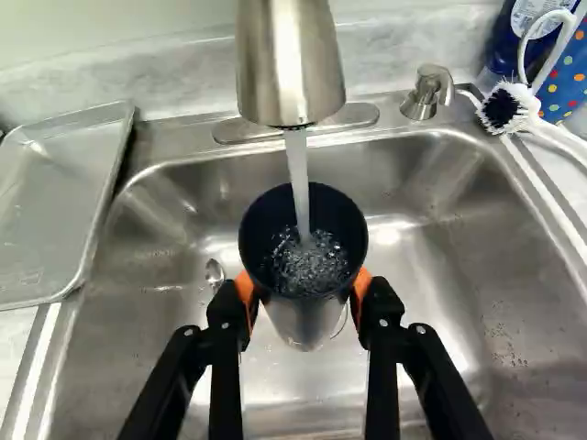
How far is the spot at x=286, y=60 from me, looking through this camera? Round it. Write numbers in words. nine centimetres
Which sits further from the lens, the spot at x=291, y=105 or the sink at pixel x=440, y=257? the sink at pixel x=440, y=257
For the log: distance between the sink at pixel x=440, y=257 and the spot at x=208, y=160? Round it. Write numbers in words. forty-four centimetres
